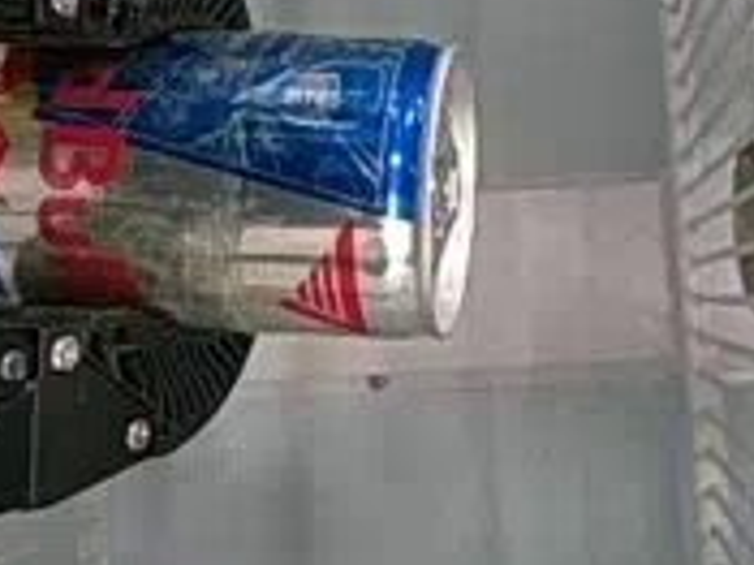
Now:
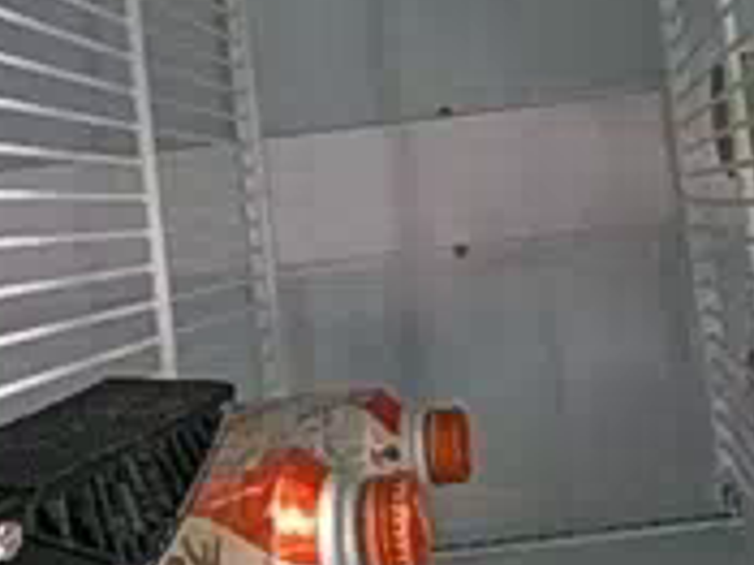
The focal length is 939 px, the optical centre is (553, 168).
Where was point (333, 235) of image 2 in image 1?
hidden
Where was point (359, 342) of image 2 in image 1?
[224, 504]
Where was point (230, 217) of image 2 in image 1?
hidden
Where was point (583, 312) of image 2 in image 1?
[538, 482]
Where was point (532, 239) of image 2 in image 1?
[473, 374]
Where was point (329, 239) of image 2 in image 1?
hidden
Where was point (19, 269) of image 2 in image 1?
out of view
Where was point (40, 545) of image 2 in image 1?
on the gripper
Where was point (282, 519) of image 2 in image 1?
out of view
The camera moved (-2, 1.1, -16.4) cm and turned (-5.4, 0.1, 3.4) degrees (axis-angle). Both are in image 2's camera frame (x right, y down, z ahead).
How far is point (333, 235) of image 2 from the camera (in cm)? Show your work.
Same point in image 1: hidden, so can't triangulate
Estimated depth ≈ 61.5 cm
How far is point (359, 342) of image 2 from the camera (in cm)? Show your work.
Same point in image 1: (224, 504)
Lens distortion: small
With the camera's turn undone = (224, 504) rotated by (5.4, -0.1, -3.4) degrees = (249, 426)
Parallax in x = 249 − 359 = -110 px
Pixels from centre = 249 − 553 = -304 px
Depth = (focal length × move right − pixels from centre × move ahead) ÷ parallax = (939 × (-2) − (-304) × (-16.4)) ÷ (-110) = (-1878 − 4985.6) ÷ (-110) = -6863.6 ÷ (-110) = 62.4 cm
